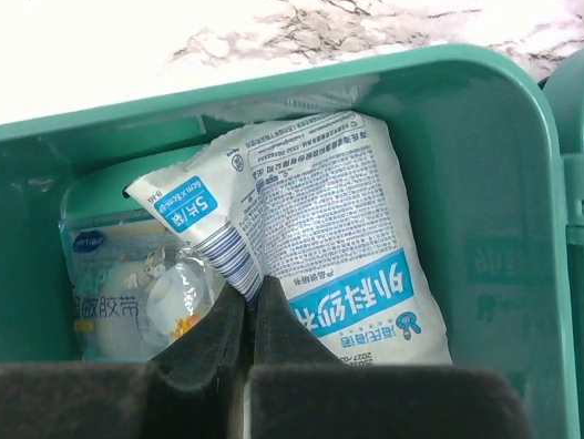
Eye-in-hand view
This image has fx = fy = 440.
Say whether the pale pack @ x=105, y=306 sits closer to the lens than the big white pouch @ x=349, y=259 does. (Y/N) N
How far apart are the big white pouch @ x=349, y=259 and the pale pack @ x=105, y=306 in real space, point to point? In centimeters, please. 9.9cm
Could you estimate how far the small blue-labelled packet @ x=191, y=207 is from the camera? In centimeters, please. 12.0cm
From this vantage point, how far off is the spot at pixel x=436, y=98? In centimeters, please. 11.6cm
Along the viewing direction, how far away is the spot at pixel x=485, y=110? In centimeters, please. 10.2cm
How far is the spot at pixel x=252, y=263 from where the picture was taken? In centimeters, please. 13.1cm
